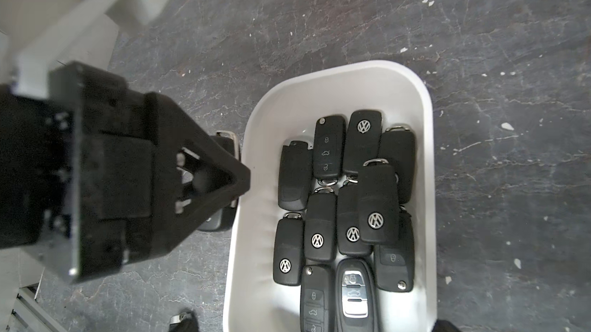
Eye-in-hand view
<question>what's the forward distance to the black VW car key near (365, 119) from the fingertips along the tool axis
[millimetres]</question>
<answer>Approx. 178 millimetres.</answer>
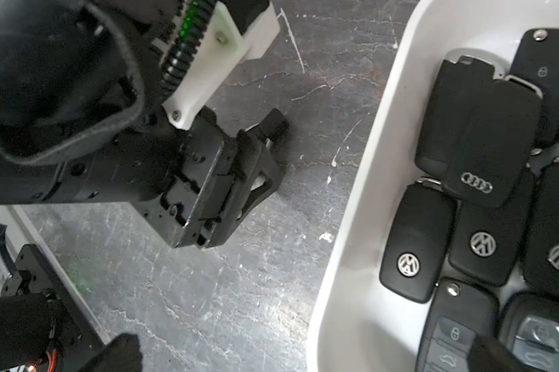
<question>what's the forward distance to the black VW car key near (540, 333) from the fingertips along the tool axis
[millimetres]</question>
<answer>Approx. 53 millimetres.</answer>
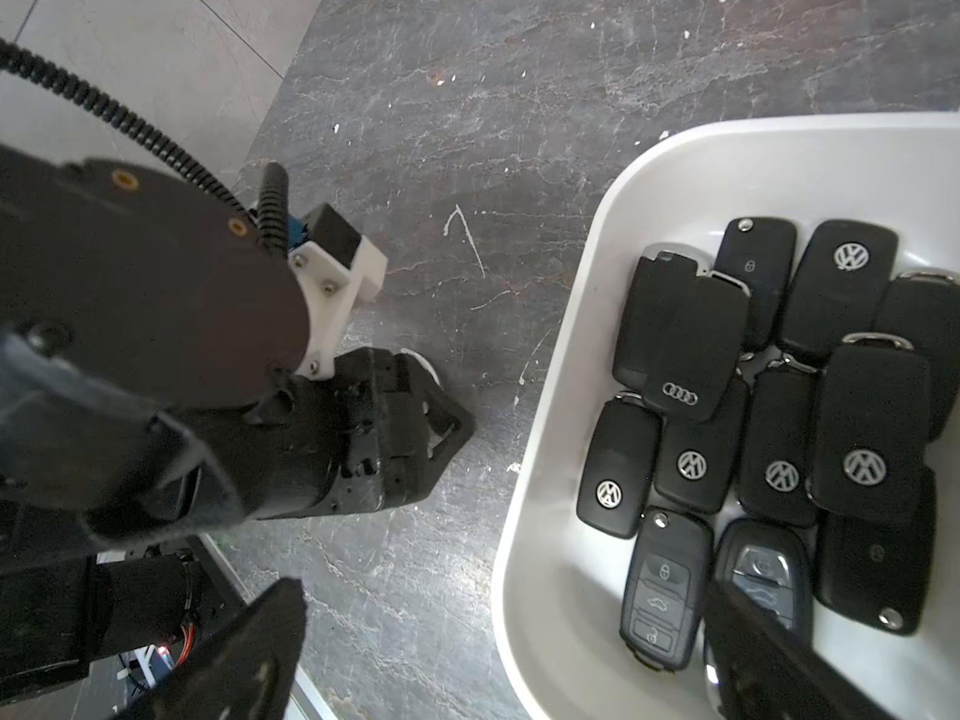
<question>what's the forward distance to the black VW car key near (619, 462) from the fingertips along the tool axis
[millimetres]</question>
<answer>Approx. 105 millimetres.</answer>
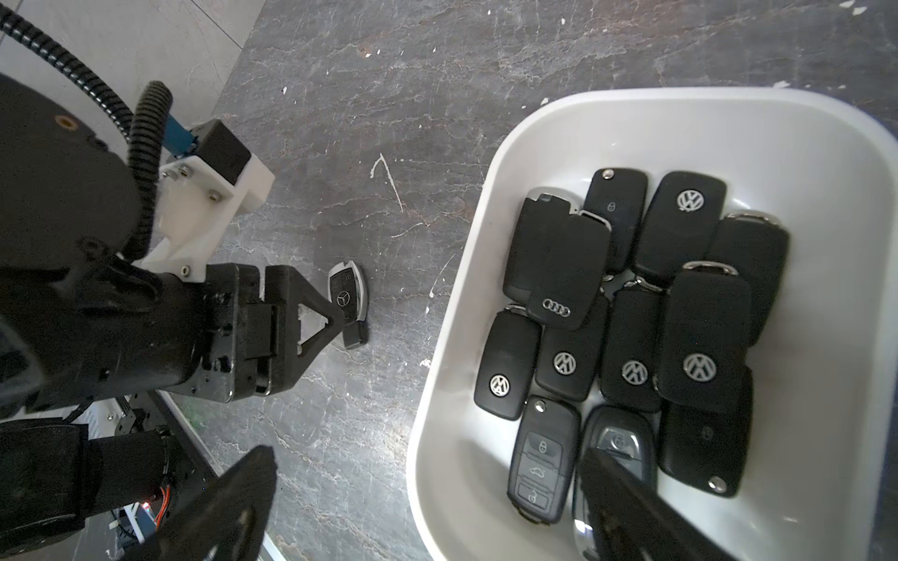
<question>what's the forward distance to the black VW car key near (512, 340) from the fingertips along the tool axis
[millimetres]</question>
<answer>Approx. 107 millimetres.</answer>
